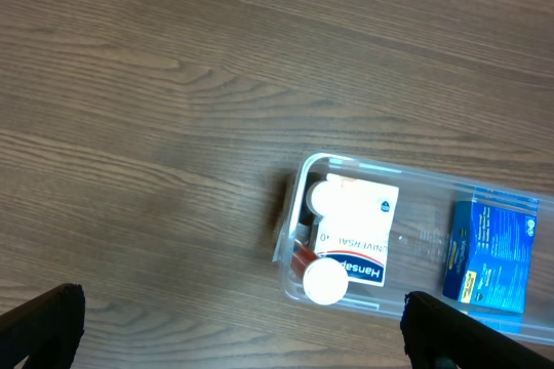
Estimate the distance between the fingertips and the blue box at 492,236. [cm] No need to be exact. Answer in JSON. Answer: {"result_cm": 39}
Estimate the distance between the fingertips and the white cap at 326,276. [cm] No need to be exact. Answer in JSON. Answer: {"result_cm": 17}
